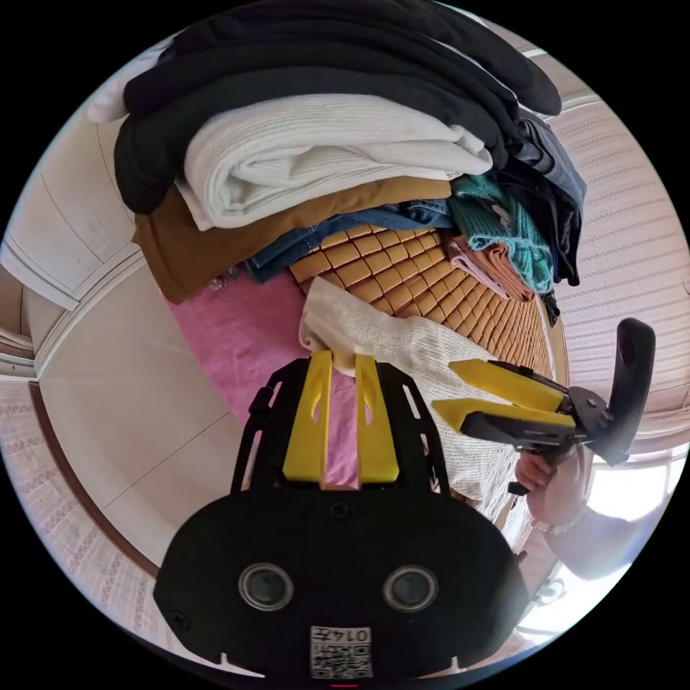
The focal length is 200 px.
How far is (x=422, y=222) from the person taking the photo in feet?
0.854
